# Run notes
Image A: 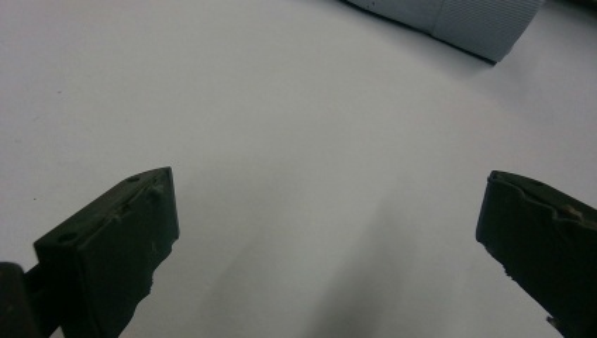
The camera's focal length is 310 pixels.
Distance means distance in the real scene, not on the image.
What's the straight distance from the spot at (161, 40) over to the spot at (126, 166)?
roughly 9.9cm

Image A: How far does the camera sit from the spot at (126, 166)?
roughly 14.3cm

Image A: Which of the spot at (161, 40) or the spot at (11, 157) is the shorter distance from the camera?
the spot at (11, 157)

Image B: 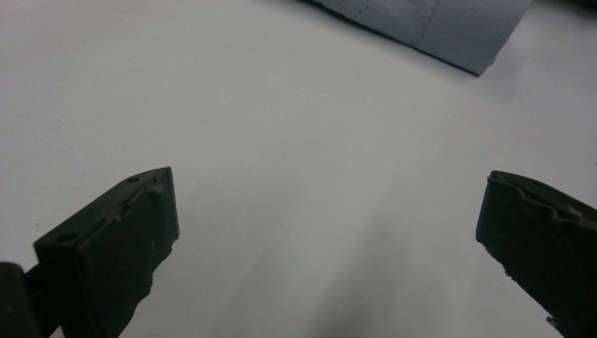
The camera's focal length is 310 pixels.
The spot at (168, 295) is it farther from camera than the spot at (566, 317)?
yes

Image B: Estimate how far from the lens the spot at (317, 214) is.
roughly 15.2cm

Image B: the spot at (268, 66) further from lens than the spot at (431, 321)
yes

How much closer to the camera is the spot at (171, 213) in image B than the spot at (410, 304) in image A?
3.9cm

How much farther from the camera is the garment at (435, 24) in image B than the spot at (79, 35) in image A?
3.5cm

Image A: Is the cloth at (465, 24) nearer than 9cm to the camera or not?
no

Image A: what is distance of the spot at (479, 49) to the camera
roughly 22.3cm

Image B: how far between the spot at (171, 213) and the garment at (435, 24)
roughly 22.9cm

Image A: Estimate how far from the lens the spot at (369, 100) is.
roughly 19.0cm

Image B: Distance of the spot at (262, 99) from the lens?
roughly 19.7cm

